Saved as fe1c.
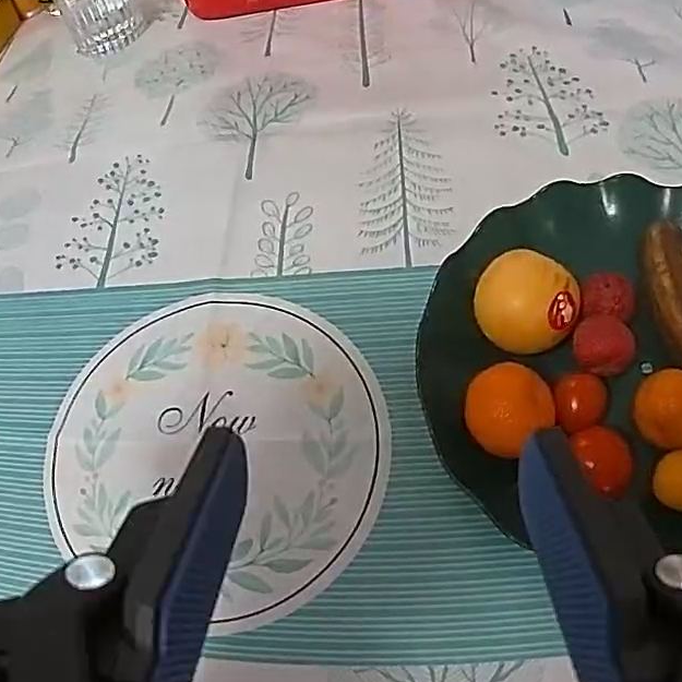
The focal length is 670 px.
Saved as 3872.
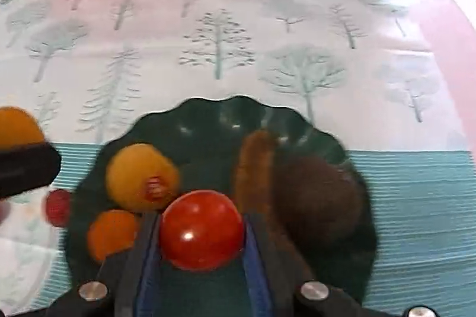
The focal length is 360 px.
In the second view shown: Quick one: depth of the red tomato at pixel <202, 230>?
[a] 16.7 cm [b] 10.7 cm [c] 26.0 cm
[b] 10.7 cm
